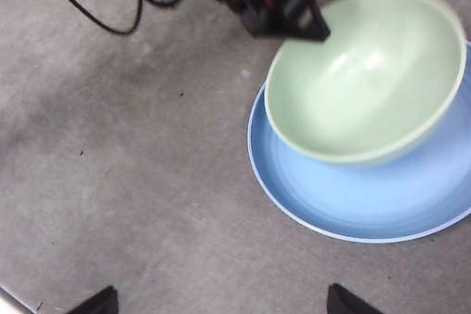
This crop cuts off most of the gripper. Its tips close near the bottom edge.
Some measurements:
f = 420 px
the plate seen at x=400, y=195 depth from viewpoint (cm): 32.9
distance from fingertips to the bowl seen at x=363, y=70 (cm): 28.6
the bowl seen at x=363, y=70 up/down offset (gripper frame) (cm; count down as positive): -4.5
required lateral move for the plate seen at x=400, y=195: right
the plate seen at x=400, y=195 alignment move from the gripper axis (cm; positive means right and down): 13.9, 4.5
